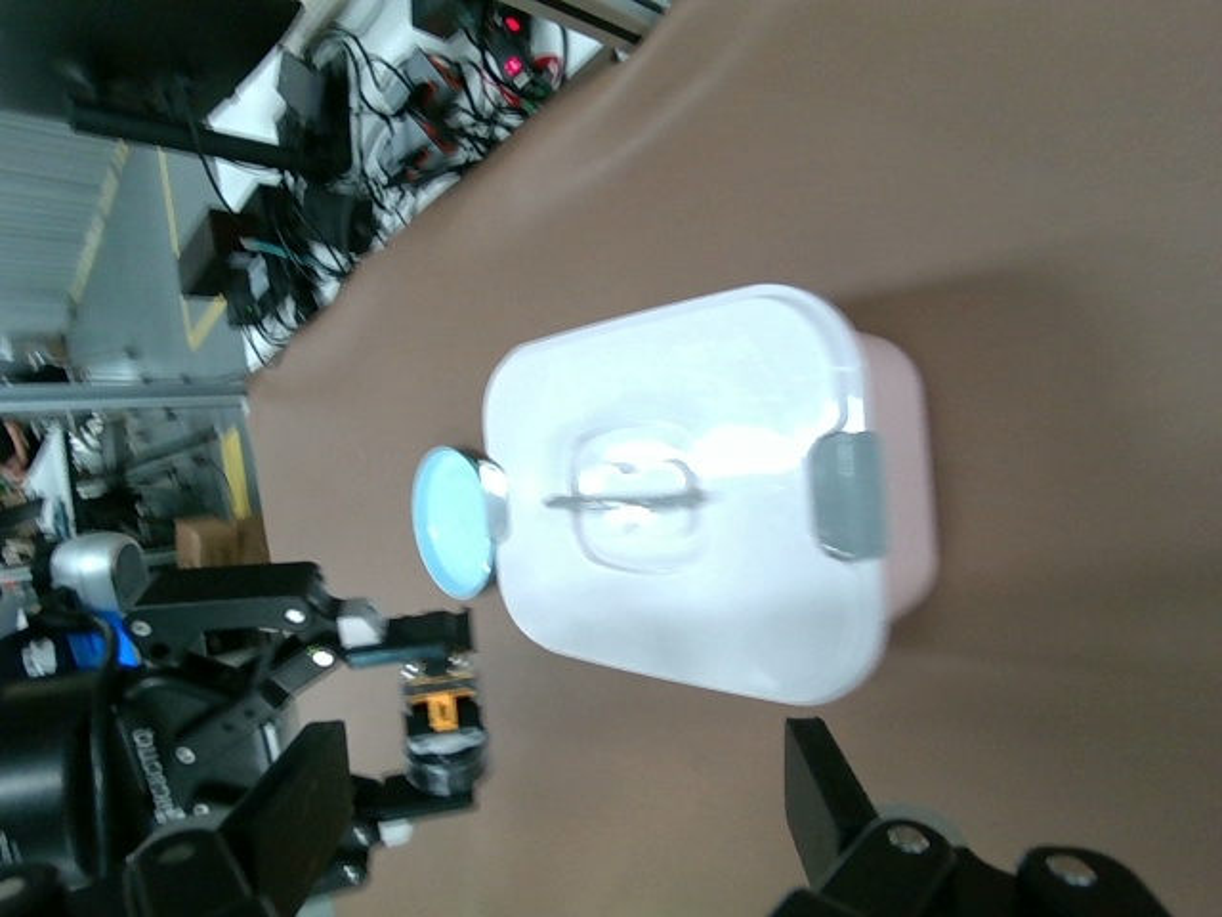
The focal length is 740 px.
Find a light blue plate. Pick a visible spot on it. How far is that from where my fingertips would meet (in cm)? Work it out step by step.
Where the fingertips would meet: at (566, 730), depth ≈ 16.4 cm
Light blue plate: at (451, 526), depth ≈ 92.5 cm
Forward = object depth − fingertip depth = 92.5 − 16.4 = 76.1 cm
Right of the fingertips ≈ -19.4 cm
Down from the fingertips ≈ 2.1 cm
Straight-line distance = √(forward² + right² + down²) = √(76.1² + (-19.4)² + 2.1²) = 78.6 cm
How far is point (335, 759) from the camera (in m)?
0.142
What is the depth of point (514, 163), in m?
0.788
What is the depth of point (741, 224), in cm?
59.0
